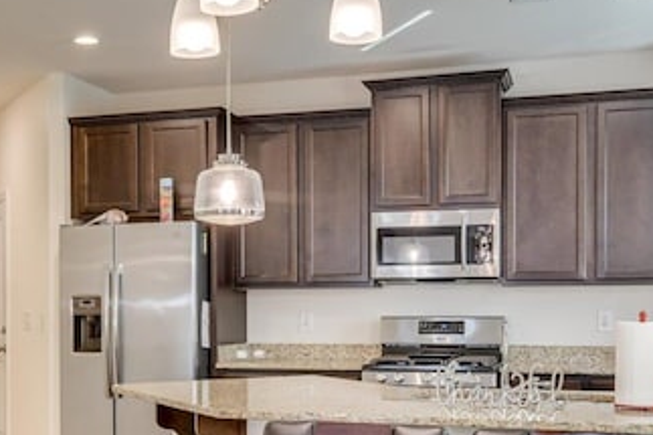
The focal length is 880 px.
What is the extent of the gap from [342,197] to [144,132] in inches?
51.3

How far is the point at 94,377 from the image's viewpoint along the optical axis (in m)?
5.07

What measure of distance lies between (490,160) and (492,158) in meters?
0.02

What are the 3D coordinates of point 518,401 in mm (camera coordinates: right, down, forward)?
(573, 554, 2659)

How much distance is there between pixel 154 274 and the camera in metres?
5.05

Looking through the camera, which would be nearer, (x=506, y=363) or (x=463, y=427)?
(x=463, y=427)

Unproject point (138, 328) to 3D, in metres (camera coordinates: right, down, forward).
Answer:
(-1.10, 0.65, 5.03)

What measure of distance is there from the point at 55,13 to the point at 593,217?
3079 mm

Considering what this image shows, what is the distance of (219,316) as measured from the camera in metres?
5.24

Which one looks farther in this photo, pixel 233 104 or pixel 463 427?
pixel 233 104

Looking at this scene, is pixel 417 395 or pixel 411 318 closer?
pixel 417 395

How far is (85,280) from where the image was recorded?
16.9ft

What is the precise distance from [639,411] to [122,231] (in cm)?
330

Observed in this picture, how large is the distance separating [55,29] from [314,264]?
6.64 ft

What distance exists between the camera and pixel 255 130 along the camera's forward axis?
18.2ft

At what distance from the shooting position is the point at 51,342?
5425 millimetres

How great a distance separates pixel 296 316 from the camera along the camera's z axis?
5.73 meters

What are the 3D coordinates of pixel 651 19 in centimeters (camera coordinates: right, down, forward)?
(166, -101, 477)

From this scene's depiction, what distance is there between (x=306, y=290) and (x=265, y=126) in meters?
1.08

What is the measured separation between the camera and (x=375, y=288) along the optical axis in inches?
220

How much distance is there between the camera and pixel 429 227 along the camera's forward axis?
517 cm
